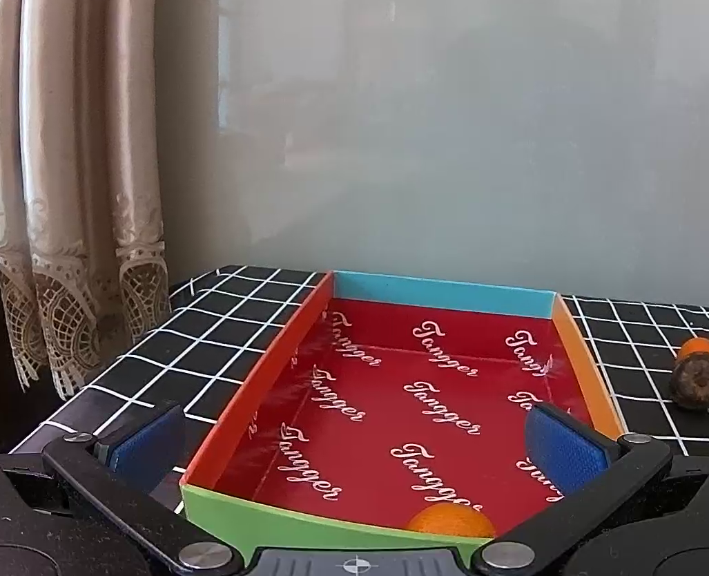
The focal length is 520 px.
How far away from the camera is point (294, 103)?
53.6cm

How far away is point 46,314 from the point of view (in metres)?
0.486

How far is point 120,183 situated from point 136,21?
7.05 inches

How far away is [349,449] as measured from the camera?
10.58 inches

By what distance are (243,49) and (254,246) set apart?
23.0 cm

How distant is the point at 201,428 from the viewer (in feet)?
0.924

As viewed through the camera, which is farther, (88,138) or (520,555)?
(88,138)

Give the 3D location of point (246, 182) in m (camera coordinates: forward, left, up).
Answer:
(0.577, 0.124, 0.121)

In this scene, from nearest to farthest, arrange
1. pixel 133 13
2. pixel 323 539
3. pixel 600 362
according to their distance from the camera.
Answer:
pixel 323 539 → pixel 600 362 → pixel 133 13

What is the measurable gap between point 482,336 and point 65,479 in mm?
322

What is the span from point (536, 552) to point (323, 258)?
0.532 meters

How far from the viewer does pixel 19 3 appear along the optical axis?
1.300 ft

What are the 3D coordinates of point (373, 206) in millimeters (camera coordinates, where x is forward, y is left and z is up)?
(555, -20, 87)

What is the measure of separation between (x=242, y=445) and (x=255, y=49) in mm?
458

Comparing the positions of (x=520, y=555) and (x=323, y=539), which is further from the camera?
(x=323, y=539)

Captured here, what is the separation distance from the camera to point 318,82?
523 mm

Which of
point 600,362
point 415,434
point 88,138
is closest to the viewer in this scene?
point 415,434

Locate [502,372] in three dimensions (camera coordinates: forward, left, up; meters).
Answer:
(0.350, -0.104, -0.059)

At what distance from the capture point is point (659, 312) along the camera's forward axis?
45.9 centimetres

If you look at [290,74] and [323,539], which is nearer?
[323,539]

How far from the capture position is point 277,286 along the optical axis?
0.502 m

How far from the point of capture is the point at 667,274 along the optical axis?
0.502 meters
